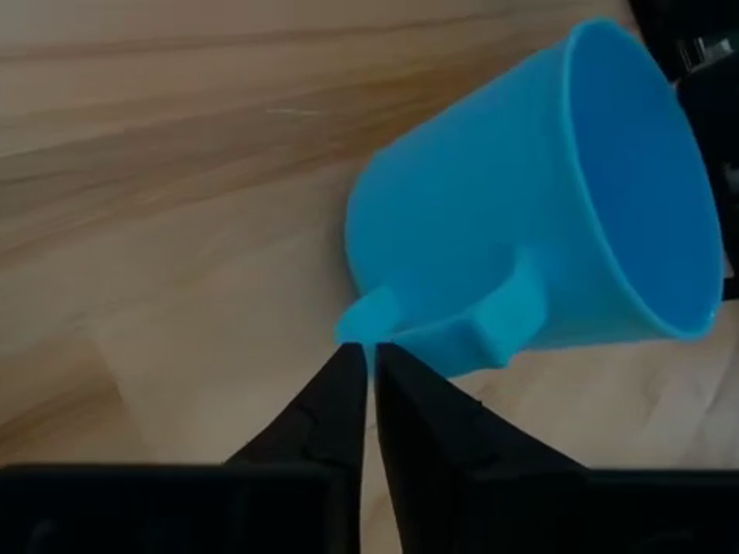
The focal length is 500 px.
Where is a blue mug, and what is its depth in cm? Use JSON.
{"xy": [535, 239], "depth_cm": 11.6}
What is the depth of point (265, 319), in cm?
16.2
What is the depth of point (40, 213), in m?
0.129
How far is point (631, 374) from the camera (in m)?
0.302
